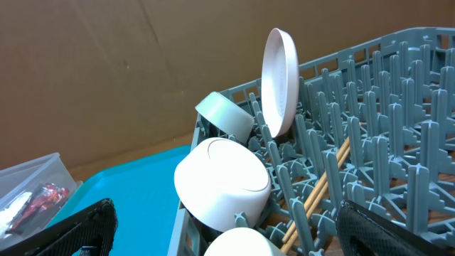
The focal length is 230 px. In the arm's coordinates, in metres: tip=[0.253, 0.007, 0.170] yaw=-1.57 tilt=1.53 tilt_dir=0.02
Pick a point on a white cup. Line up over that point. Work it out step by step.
White cup: at (242, 244)
Going straight down, the gripper lands: below the picture
Offset right in the picture ≈ -0.012 m
Offset up in the picture ≈ 0.038 m
Picture right, in the arm's axes = (cos(yaw), sin(yaw)) = (cos(-1.57), sin(-1.57)) = (0.001, -1.000)
Picture up, in the arm's axes = (-sin(yaw), cos(yaw)) = (1.000, 0.001)
Move = offset right × picture right + offset up × picture up = -0.012 × (0.001, -1.000) + 0.038 × (1.000, 0.001) = (0.038, 0.012) m
New position = tip + move = (0.253, 0.007) + (0.038, 0.012) = (0.291, 0.019) m
Distance to move = √(0.038² + 0.012²) = 0.040 m
Lined up to begin with (within 0.02 m)? 0.040 ≥ 0.02, so no
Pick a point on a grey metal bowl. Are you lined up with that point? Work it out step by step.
Grey metal bowl: at (224, 116)
Going straight down, the gripper lands: below the picture
Offset right in the picture ≈ -0.033 m
Offset up in the picture ≈ 0.290 m
Picture right, in the arm's axes = (cos(yaw), sin(yaw)) = (cos(-1.57), sin(-1.57)) = (0.001, -1.000)
Picture up, in the arm's axes = (-sin(yaw), cos(yaw)) = (1.000, 0.001)
Move = offset right × picture right + offset up × picture up = -0.033 × (0.001, -1.000) + 0.290 × (1.000, 0.001) = (0.290, 0.033) m
New position = tip + move = (0.253, 0.007) + (0.290, 0.033) = (0.543, 0.040) m
Distance to move = √(0.290² + 0.033²) = 0.292 m
Lined up (within 0.02 m)? 0.292 ≥ 0.02, so no
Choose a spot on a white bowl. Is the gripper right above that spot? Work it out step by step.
White bowl: at (222, 185)
Going straight down, the gripper lands: below the picture
Offset right in the picture ≈ -0.031 m
Offset up in the picture ≈ 0.111 m
Picture right, in the arm's axes = (cos(yaw), sin(yaw)) = (cos(-1.57), sin(-1.57)) = (0.001, -1.000)
Picture up, in the arm's axes = (-sin(yaw), cos(yaw)) = (1.000, 0.001)
Move = offset right × picture right + offset up × picture up = -0.031 × (0.001, -1.000) + 0.111 × (1.000, 0.001) = (0.111, 0.031) m
New position = tip + move = (0.253, 0.007) + (0.111, 0.031) = (0.364, 0.038) m
Distance to move = √(0.111² + 0.031²) = 0.115 m
Lined up (within 0.02 m)? 0.115 ≥ 0.02, so no
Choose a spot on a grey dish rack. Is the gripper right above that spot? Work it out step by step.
Grey dish rack: at (398, 113)
Going straight down, the gripper lands: below the picture
Offset right in the picture ≈ 0.192 m
Offset up in the picture ≈ 0.200 m
Picture right, in the arm's axes = (cos(yaw), sin(yaw)) = (cos(-1.57), sin(-1.57)) = (0.001, -1.000)
Picture up, in the arm's axes = (-sin(yaw), cos(yaw)) = (1.000, 0.001)
Move = offset right × picture right + offset up × picture up = 0.192 × (0.001, -1.000) + 0.200 × (1.000, 0.001) = (0.200, -0.192) m
New position = tip + move = (0.253, 0.007) + (0.200, -0.192) = (0.453, -0.185) m
Distance to move = √(0.200² + (-0.192)²) = 0.277 m
Lined up (within 0.02 m)? 0.277 ≥ 0.02, so no
